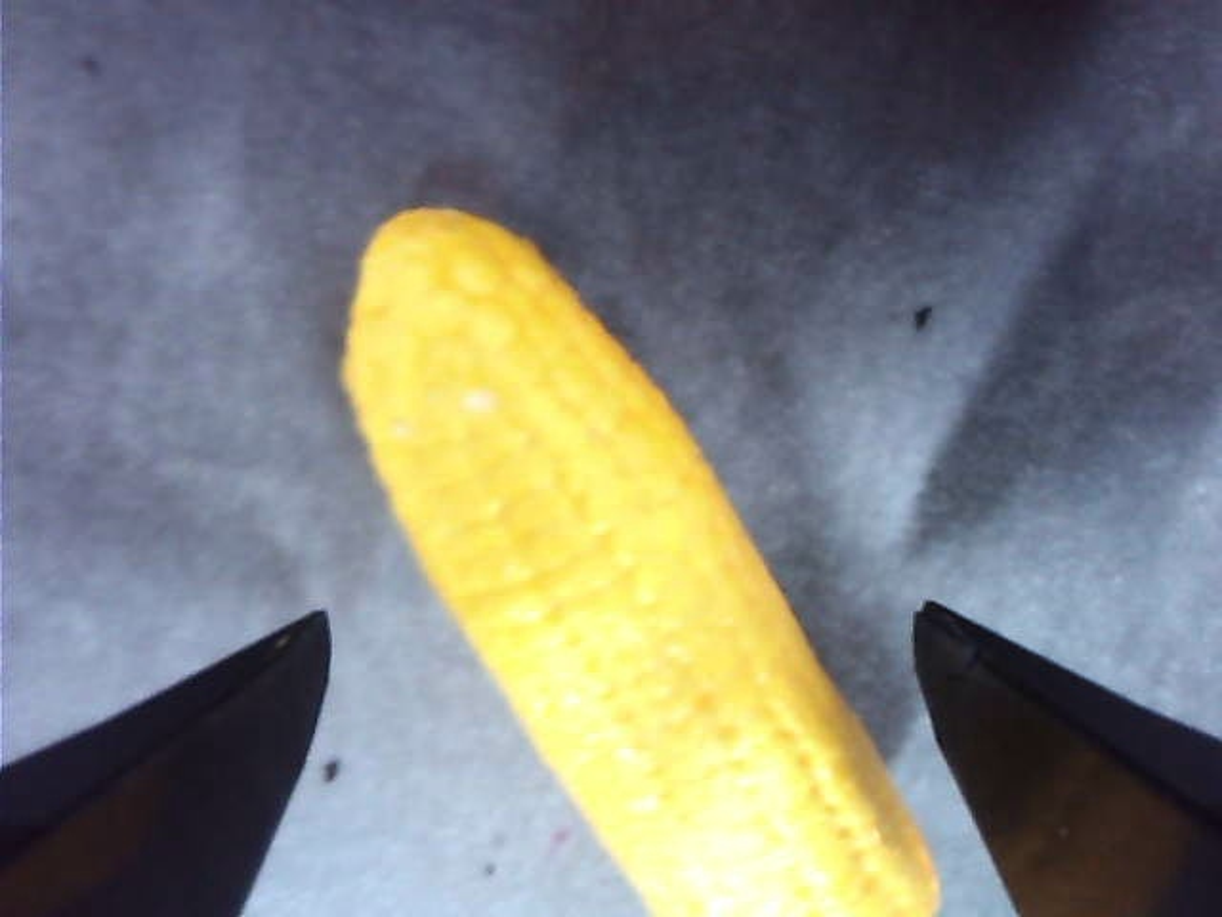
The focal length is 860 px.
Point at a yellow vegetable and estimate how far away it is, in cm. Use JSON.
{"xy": [579, 535], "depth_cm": 10.3}
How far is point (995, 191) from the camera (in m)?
0.131
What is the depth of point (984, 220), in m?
0.132
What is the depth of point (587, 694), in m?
0.108
